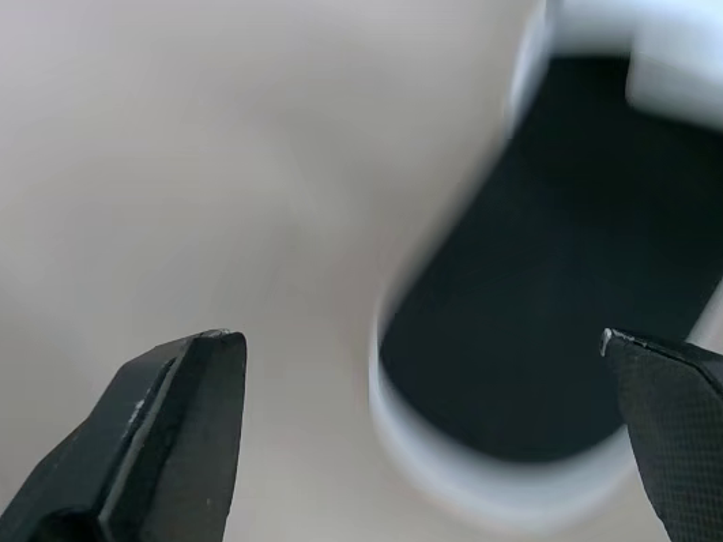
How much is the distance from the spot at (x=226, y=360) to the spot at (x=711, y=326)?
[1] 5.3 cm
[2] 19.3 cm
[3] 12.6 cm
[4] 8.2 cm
3
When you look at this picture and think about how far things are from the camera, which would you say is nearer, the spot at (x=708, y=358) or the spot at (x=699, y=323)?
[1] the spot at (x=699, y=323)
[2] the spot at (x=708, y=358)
2
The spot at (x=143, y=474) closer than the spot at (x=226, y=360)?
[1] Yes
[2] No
1
